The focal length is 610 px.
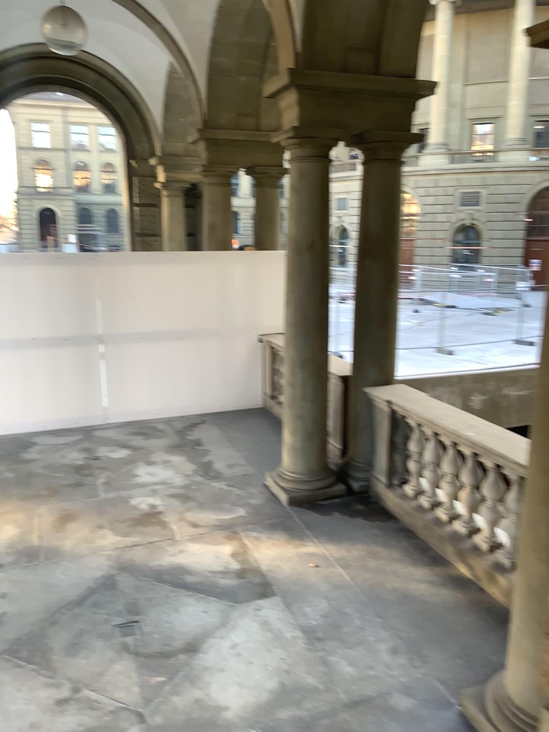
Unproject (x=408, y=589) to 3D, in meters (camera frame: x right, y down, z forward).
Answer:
(0.90, 1.54, 4.05)

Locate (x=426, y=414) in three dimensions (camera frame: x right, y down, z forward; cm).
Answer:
(118, 44, 472)

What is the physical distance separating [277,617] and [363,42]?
4223 millimetres

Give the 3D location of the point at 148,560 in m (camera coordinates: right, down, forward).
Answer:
(-0.90, 1.46, 4.38)

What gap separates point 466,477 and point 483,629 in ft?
3.34

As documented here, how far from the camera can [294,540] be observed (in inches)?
184

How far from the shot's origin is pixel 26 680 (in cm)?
322

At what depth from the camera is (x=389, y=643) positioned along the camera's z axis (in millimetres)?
3523

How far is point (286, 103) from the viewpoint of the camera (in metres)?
4.88

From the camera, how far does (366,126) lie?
4934 mm

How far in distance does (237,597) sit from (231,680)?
0.75 m

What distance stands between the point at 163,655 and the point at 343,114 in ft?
13.3

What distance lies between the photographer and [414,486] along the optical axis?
4926 millimetres

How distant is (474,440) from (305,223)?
2.17 metres

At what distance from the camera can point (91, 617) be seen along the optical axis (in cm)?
376

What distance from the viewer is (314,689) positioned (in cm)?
317

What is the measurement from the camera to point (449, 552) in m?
4.36
